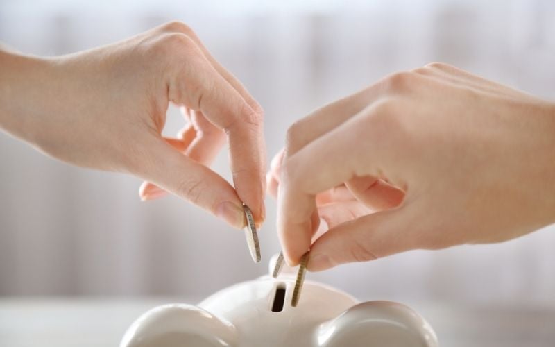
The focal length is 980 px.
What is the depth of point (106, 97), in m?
0.410
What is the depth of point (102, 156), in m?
0.416
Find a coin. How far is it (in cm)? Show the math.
Pixel: (252, 235)
Edge pixels: (245, 205), (257, 261)
Size in pixels = sqrt((257 - 245)**2 + (261 - 205)**2) = 57 px
Actual size ~ 2.3 cm
Depth = focal length * actual size / size in pixels = 980 * 2.3 / 57 = 39.5 cm
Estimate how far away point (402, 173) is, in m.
0.347
